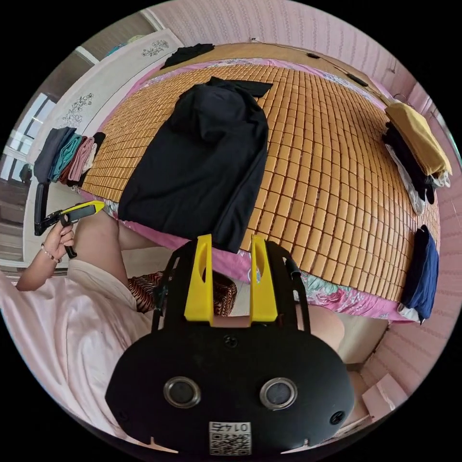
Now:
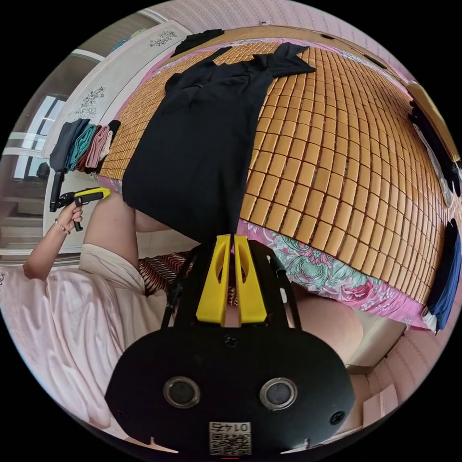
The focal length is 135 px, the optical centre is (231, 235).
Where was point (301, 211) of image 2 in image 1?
[280, 237]
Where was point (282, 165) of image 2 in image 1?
[264, 198]
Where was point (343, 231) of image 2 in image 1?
[314, 251]
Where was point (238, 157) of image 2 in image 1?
[226, 189]
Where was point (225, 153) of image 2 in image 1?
[215, 185]
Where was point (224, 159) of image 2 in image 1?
[213, 190]
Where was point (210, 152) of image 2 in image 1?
[200, 183]
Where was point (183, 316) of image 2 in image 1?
on the gripper
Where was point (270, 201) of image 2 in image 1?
[254, 230]
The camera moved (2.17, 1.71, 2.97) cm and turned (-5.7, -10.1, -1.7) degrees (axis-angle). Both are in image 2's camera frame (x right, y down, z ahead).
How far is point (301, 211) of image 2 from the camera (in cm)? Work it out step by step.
Same point in image 1: (280, 237)
Lens distortion: too large to triangulate
Estimated depth ≈ 15.5 cm
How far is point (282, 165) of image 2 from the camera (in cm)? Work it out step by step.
Same point in image 1: (264, 198)
Lens distortion: too large to triangulate
Estimated depth ≈ 16.1 cm
